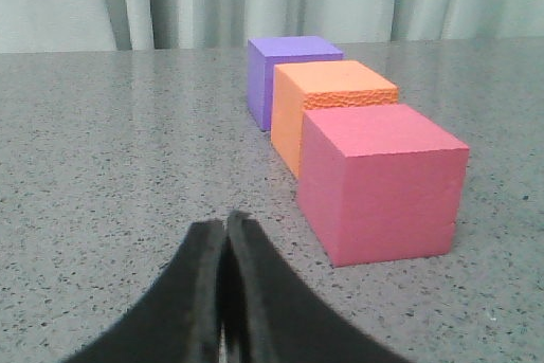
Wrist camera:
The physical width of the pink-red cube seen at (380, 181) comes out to 8 cm.
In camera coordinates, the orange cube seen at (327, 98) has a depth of 31 cm.
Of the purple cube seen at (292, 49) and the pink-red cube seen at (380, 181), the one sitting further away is the purple cube.
